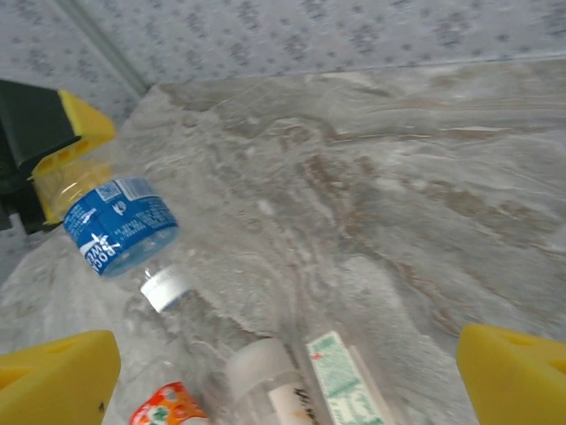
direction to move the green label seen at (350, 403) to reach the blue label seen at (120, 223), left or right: left
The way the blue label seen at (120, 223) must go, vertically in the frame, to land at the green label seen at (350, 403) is down.
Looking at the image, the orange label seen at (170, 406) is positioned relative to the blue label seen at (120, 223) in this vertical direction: down.
